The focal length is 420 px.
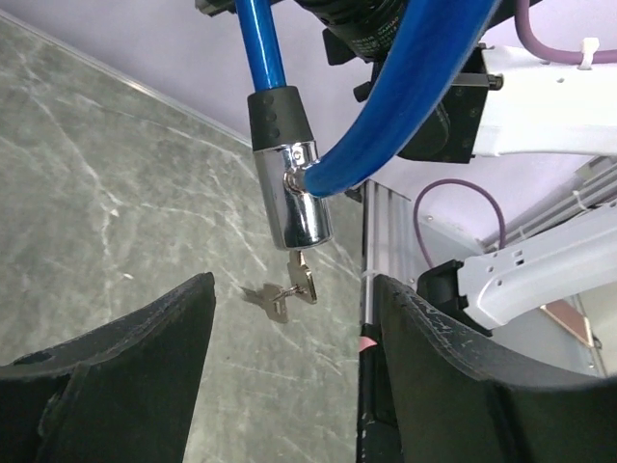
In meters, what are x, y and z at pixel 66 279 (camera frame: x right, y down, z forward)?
(-0.223, 0.044, 0.382)

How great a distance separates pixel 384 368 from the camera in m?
0.504

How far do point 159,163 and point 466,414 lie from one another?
50.1 centimetres

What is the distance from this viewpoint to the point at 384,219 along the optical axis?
678mm

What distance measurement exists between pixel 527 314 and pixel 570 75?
2.024 feet

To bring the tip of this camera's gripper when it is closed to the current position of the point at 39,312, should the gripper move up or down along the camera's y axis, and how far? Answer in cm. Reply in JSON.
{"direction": "down", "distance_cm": 5.1}

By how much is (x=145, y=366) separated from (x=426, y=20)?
85 millimetres

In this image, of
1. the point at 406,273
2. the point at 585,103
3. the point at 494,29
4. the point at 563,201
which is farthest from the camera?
the point at 563,201

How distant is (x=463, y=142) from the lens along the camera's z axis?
27.0cm

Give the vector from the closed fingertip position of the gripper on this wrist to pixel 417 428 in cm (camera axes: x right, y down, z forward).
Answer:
(2.9, 2.7, -5.5)

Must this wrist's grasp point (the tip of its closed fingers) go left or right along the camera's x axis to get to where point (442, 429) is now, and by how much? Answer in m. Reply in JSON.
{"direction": "right", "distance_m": 0.029}

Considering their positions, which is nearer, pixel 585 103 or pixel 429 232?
pixel 585 103

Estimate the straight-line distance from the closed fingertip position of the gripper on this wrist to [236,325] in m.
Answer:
0.317

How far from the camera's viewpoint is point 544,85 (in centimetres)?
25.1

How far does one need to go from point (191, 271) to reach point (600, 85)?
38.9 centimetres

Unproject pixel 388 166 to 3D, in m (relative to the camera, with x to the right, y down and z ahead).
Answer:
(0.135, -0.109, 0.698)

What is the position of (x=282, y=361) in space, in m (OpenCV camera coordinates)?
(-0.028, 0.141, 0.452)

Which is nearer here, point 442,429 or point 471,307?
point 442,429

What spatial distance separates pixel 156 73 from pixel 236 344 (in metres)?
0.402

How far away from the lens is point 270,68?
0.155 metres

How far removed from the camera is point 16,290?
14.06 inches

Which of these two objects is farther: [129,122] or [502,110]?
[129,122]

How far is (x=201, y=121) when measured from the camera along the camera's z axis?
1.917ft

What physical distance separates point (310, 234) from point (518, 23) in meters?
0.180

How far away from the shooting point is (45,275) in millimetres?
375

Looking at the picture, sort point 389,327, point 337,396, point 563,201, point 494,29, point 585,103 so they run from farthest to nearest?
point 563,201 → point 494,29 → point 337,396 → point 585,103 → point 389,327

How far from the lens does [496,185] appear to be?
2.300ft
